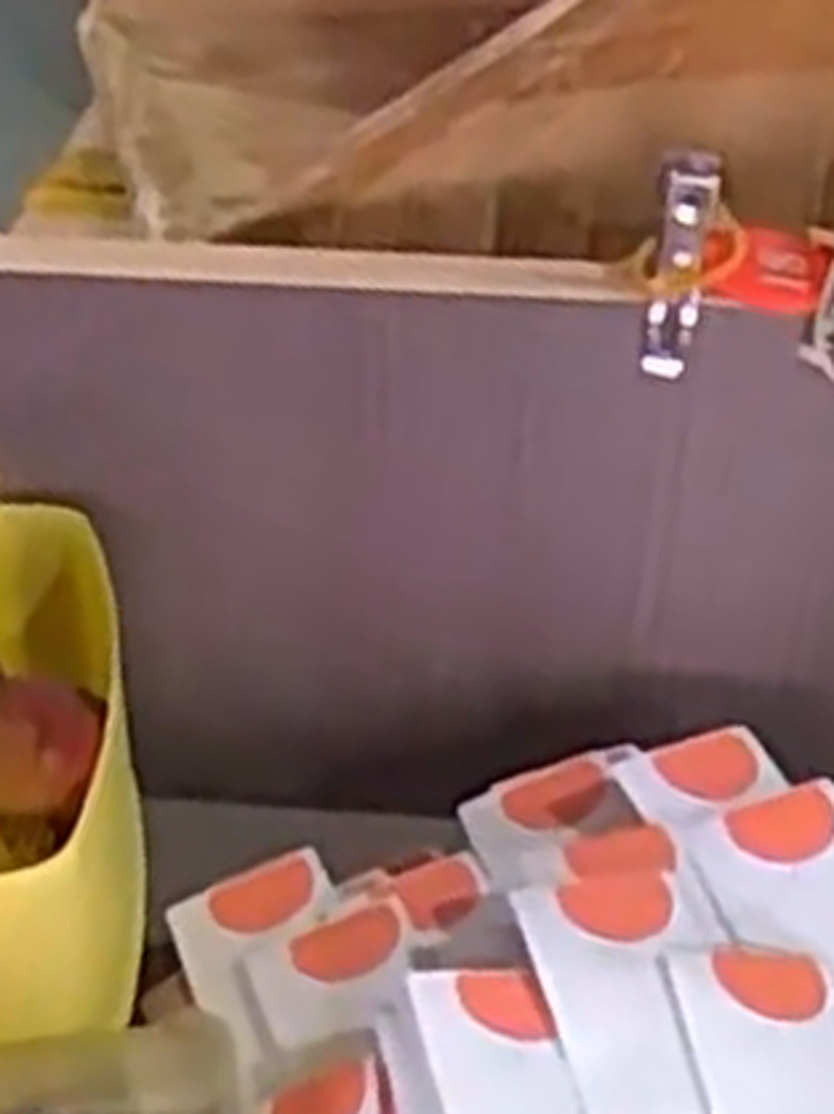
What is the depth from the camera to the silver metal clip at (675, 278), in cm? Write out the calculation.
Edges: (695, 148), (666, 381)
Real size across the line of sight ≈ 6.2 cm
Apparent size = √((695 − 666)² + (381 − 148)²) = 235 px
Focal length ≈ 2030 px
Distance from the camera = focal length × real size / apparent size = 2030 × 6.2 / 235 = 53.6 cm
